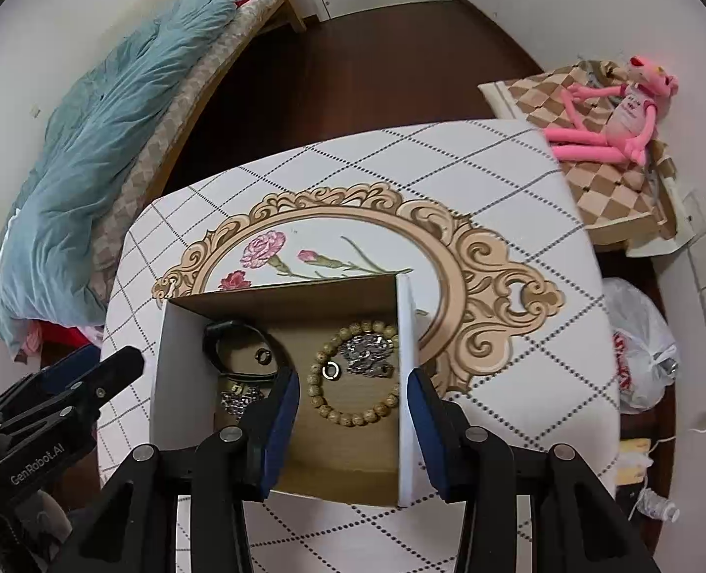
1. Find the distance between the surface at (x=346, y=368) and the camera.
21.9 cm
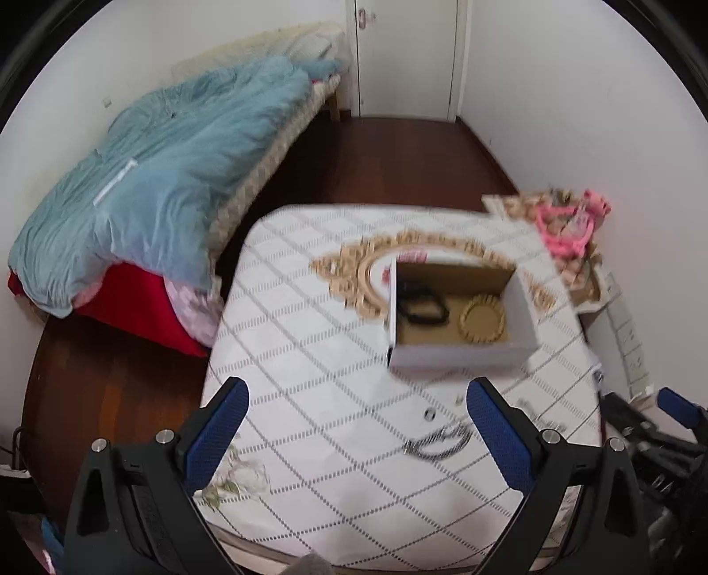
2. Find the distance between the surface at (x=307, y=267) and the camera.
43.0 cm
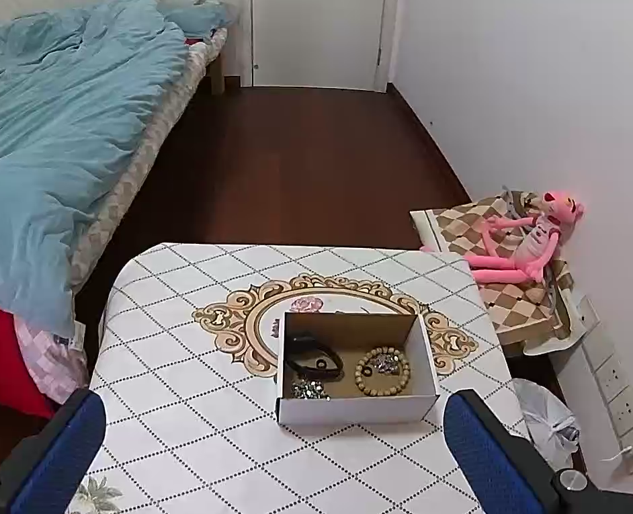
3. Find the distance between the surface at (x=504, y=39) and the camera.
117.1 cm
